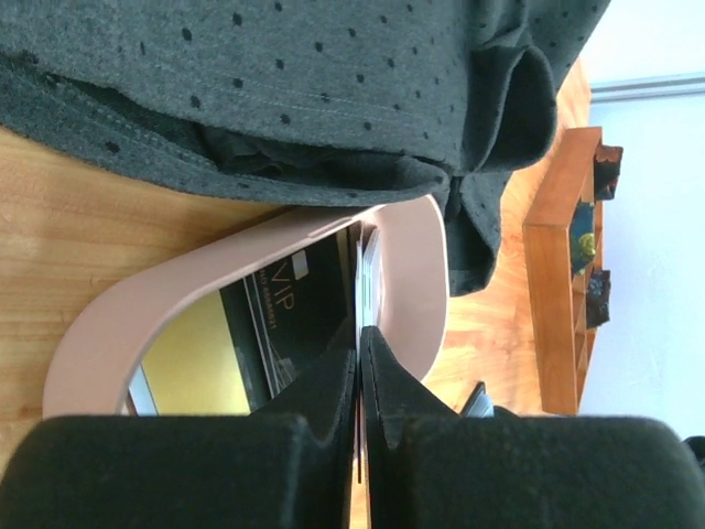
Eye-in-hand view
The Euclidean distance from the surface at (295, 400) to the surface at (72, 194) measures 9.8 centimetres.
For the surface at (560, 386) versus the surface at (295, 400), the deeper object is the surface at (560, 386).
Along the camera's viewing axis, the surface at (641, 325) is 82.0 centimetres out.
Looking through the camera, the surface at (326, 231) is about 16.6 centimetres away.
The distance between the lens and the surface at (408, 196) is 18.4 centimetres.
